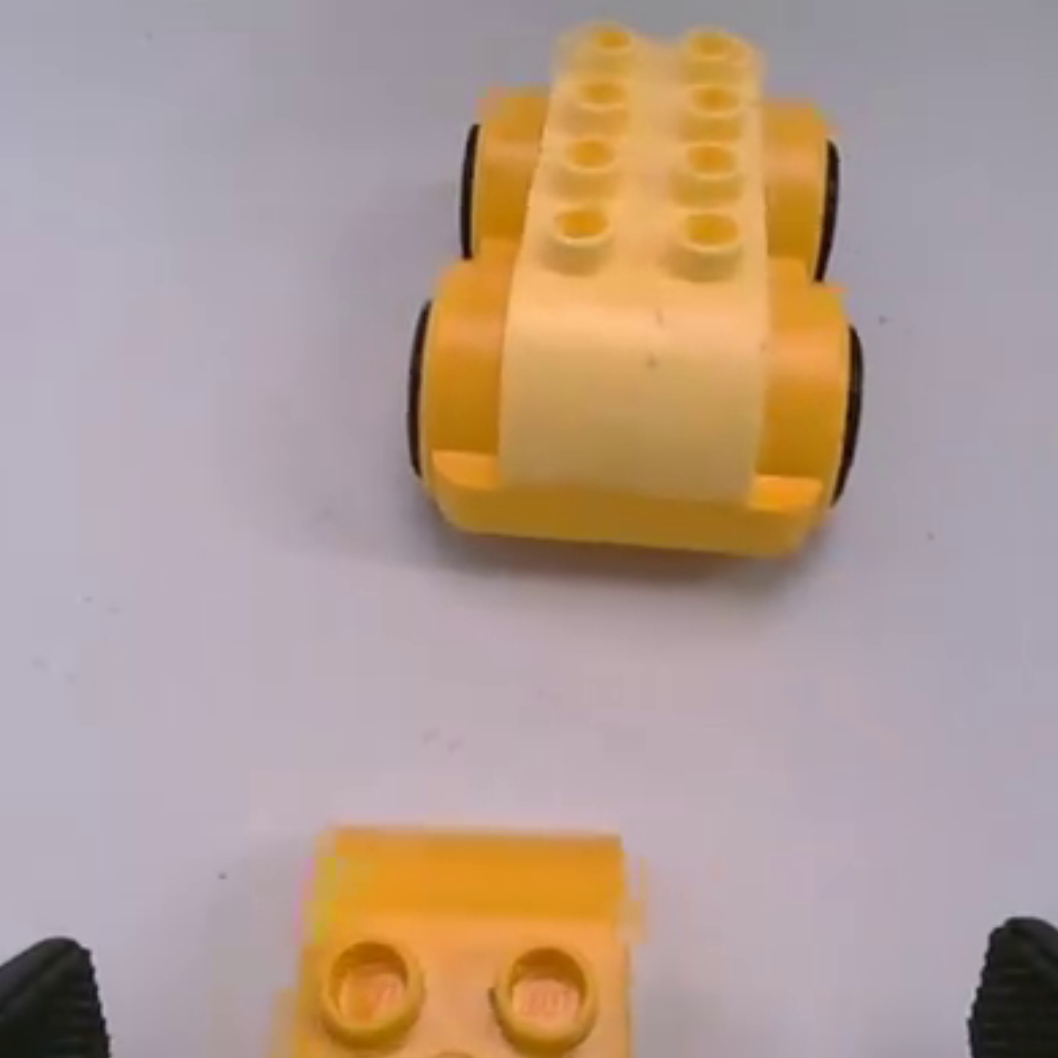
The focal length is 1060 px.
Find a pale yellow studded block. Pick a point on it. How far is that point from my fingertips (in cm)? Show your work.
Where the fingertips would meet: at (538, 991), depth ≈ 9.5 cm
Pale yellow studded block: at (638, 286), depth ≈ 12.9 cm
Ahead = object depth - fingertip depth = 12.9 - 9.5 = 3.4 cm
Right of the fingertips ≈ 1.2 cm
Down from the fingertips ≈ -7.3 cm
Straight-line distance = √(ahead² + right² + down²) = √(3.4² + 1.2² + (-7.3)²) = 8.1 cm
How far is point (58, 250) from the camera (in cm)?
20.0
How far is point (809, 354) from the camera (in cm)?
13.2
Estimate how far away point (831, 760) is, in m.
0.14
